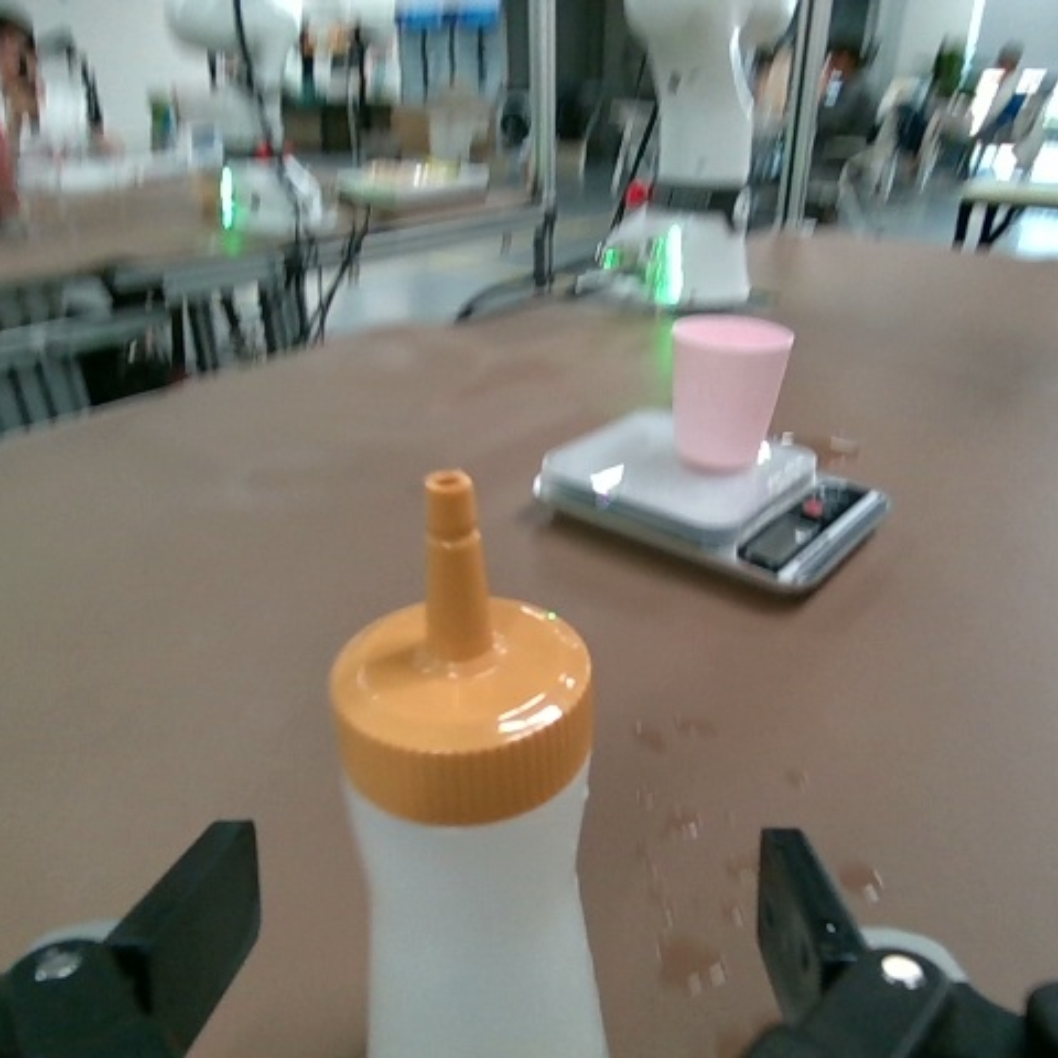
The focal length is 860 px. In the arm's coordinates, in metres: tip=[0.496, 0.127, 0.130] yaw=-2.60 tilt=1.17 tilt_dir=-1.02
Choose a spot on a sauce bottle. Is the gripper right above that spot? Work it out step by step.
Sauce bottle: at (461, 730)
Going straight down, the gripper lands at: (516, 843)
Offset right in the image ~ -0.009 m
Offset up in the image ~ 0.003 m
Image right, in the arm's axes = (cos(yaw), sin(yaw)) = (cos(-2.60), sin(-2.60)) = (-0.857, -0.516)
Image up, in the arm's axes = (-sin(yaw), cos(yaw)) = (0.516, -0.857)
Move = offset right * image right + offset up * image up = -0.009 * (-0.857, -0.516) + 0.003 * (0.516, -0.857) = (0.009, 0.002) m
Target = tip + move = (0.496, 0.127) + (0.009, 0.002) = (0.505, 0.129) m
Length of the move = sqrt(0.009**2 + 0.002**2) = 0.009 m
Lined up (within 0.02 m)? 0.009 < 0.02, so yes
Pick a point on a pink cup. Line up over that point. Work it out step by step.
Pink cup: at (732, 391)
Going straight down, the gripper lands at: (516, 843)
Offset right in the image ~ 0.112 m
Offset up in the image ~ 0.381 m
Image right, in the arm's axes = (cos(yaw), sin(yaw)) = (cos(-2.60), sin(-2.60)) = (-0.857, -0.516)
Image up, in the arm's axes = (-sin(yaw), cos(yaw)) = (0.516, -0.857)
Move = offset right * image right + offset up * image up = 0.112 * (-0.857, -0.516) + 0.381 * (0.516, -0.857) = (0.101, -0.384) m
Target = tip + move = (0.496, 0.127) + (0.101, -0.384) = (0.597, -0.257) m
Length of the move = sqrt(0.101**2 + (-0.384)**2) = 0.397 m
Lined up to begin with (within 0.02 m)? 0.397 >= 0.02, so no
